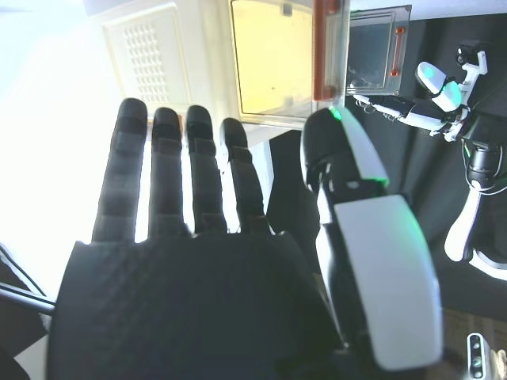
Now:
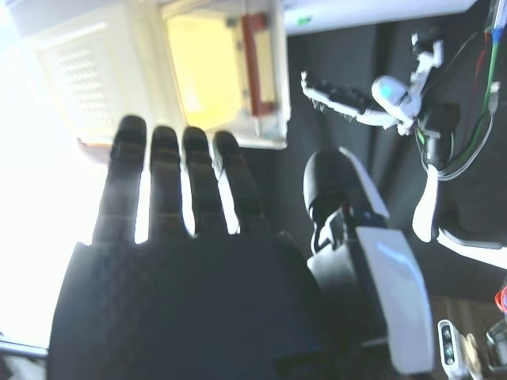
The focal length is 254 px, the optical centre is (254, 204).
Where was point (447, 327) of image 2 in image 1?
[478, 340]
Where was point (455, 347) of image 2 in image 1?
[484, 361]
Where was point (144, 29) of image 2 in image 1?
[212, 9]
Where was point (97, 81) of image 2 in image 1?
[159, 59]
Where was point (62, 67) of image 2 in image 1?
[125, 44]
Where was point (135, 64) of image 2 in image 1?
[200, 43]
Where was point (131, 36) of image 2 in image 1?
[200, 16]
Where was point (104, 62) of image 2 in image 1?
[168, 40]
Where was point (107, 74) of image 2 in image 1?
[170, 53]
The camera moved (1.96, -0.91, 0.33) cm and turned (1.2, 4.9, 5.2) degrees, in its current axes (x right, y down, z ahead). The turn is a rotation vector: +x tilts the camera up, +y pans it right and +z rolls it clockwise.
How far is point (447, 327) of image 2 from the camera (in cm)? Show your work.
Match in image 1: (478, 340)
Lens distortion: too large to triangulate
Depth by eye ≈ 35.4 cm
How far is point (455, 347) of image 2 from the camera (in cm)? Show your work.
Match in image 1: (484, 361)
Lens distortion: too large to triangulate
Depth by eye ≈ 32.2 cm
